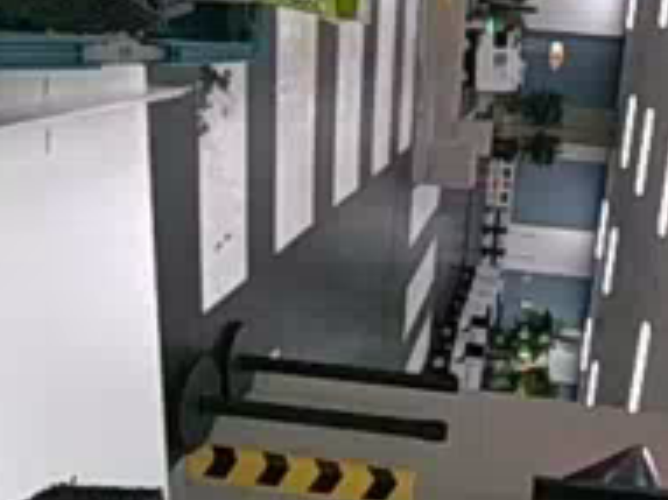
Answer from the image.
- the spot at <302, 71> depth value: 354 centimetres
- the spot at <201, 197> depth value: 263 centimetres
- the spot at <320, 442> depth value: 280 centimetres
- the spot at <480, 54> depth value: 891 centimetres
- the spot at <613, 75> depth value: 1417 centimetres
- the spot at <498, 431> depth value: 290 centimetres
